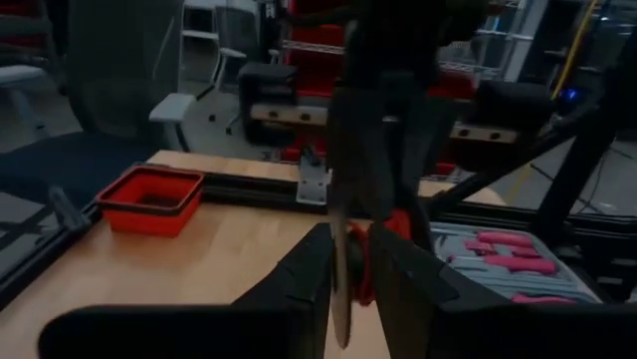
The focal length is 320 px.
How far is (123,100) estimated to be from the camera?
4.197 ft

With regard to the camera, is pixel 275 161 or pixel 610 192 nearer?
pixel 275 161

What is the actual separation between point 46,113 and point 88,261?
3115 mm

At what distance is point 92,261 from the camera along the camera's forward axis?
39.3 centimetres

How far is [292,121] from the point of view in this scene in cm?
20.3

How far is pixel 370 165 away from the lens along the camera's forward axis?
0.537 feet

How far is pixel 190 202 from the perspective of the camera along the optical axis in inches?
18.57

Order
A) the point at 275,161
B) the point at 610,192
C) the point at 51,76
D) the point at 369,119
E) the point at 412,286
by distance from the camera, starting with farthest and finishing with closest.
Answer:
the point at 51,76, the point at 610,192, the point at 275,161, the point at 369,119, the point at 412,286

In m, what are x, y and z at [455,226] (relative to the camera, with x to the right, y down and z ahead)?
(0.223, 0.074, 0.531)

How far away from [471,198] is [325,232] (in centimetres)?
63.8

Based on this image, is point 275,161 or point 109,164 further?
point 275,161

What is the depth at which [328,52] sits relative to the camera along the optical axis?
1.659 metres

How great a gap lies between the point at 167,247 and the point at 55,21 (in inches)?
145.39

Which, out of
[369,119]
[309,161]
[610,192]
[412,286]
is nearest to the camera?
[412,286]

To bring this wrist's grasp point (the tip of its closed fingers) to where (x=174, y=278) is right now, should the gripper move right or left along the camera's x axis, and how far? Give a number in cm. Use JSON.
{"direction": "left", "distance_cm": 18.7}

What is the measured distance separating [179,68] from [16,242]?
111.5 centimetres

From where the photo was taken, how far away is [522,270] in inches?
17.82

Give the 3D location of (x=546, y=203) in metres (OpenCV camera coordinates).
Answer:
(0.390, 0.037, 0.549)

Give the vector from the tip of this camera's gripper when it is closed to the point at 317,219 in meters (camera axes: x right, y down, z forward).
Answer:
(-0.016, 0.043, 0.422)

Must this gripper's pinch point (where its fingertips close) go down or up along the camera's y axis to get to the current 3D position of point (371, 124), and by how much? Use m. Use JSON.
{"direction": "up", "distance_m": 0.050}

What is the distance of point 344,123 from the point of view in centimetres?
17.9

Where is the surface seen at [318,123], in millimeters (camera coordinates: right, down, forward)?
(-2, -37, 205)

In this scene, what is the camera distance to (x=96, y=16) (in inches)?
46.66

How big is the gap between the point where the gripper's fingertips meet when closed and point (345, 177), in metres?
0.085

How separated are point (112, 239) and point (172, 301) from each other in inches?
5.77

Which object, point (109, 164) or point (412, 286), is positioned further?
point (109, 164)

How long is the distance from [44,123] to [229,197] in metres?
1.216
